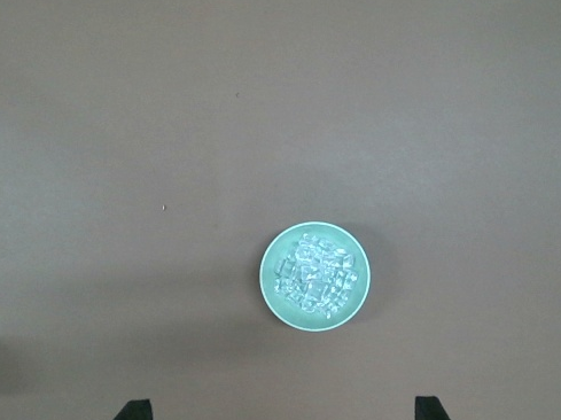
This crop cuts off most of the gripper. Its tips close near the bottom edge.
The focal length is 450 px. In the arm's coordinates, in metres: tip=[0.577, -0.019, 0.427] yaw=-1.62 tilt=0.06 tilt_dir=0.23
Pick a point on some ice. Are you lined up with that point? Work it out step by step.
Ice: at (313, 272)
Spot straight below the gripper: (308, 273)
Offset right in the picture ≈ 0.007 m
Offset up in the picture ≈ 0.000 m
Picture right, in the arm's axes = (cos(yaw), sin(yaw)) = (cos(-1.62), sin(-1.62)) = (-0.049, -0.999)
Picture up, in the arm's axes = (-sin(yaw), cos(yaw)) = (0.999, -0.049)
Move = offset right × picture right + offset up × picture up = 0.007 × (-0.049, -0.999) + 0.000 × (0.999, -0.049) = (0.000, -0.007) m
Target = tip + move = (0.577, -0.019) + (0.000, -0.007) = (0.577, -0.026) m
Distance to move = √(0.000² + (-0.007)²) = 0.007 m
Lined up (within 0.02 m)? 0.007 < 0.02, so yes
